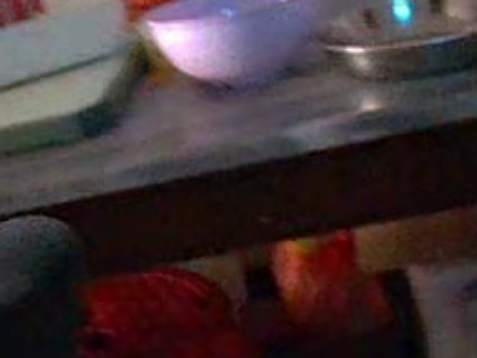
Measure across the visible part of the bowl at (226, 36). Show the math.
True size ~ 12.3 cm
Endpoints: (161, 50), (318, 18)
Apparent size = sqrt((318 - 161)**2 + (50 - 18)**2) = 160 px
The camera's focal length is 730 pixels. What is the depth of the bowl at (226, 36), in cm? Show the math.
Depth = focal length * true size / apparent size = 730 * 12.3 / 160 = 56.1 cm
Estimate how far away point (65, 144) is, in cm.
54.3
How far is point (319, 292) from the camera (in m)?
1.131
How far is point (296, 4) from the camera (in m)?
0.545
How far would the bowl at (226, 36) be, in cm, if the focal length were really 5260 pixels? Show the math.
Depth = focal length * true size / apparent size = 5260 * 12.3 / 160 = 404.4 cm
